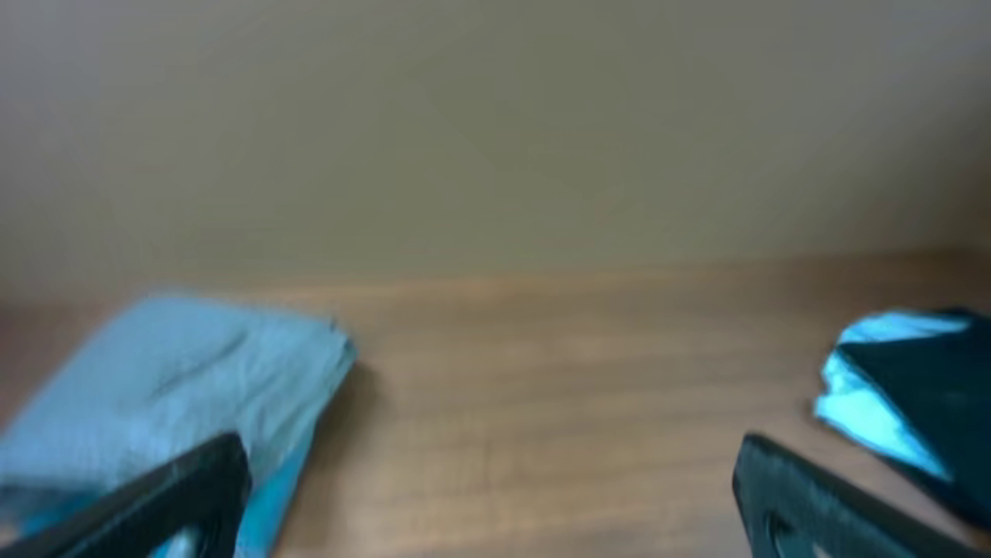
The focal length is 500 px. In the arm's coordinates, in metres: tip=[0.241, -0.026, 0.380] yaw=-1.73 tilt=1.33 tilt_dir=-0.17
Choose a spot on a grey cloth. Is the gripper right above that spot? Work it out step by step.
Grey cloth: pixel (197, 369)
Where the gripper would land: below the image
Gap right in the image ≈ -0.252 m
Gap up in the image ≈ 0.237 m
Image right, in the arm's axes = (cos(yaw), sin(yaw)) = (cos(-1.73), sin(-1.73)) = (-0.159, -0.987)
Image up, in the arm's axes = (-sin(yaw), cos(yaw)) = (0.987, -0.159)
Move = gap right * image right + gap up * image up = -0.252 * (-0.159, -0.987) + 0.237 * (0.987, -0.159) = (0.274, 0.211) m
Goal = tip + move = (0.241, -0.026) + (0.274, 0.211) = (0.515, 0.185) m
Length of the move = sqrt(0.274^2 + 0.211^2) = 0.346 m
Lined up (within 0.02 m)? 0.346 >= 0.02, so no
